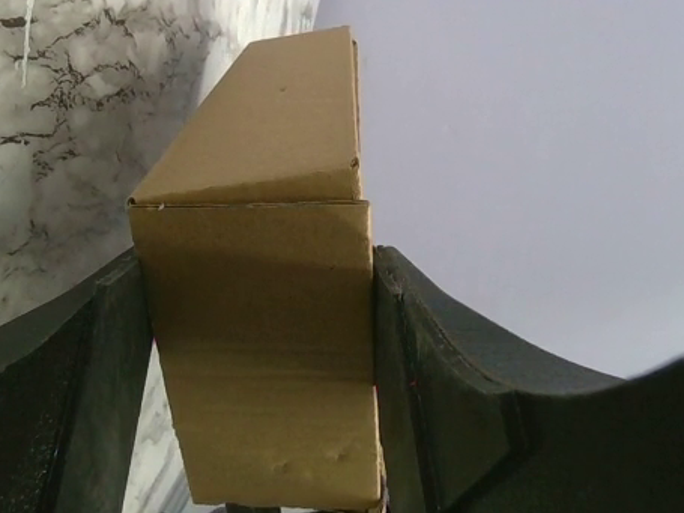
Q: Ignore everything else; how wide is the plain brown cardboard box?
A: approx. 4.9 cm
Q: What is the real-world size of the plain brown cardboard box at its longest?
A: approx. 15.0 cm
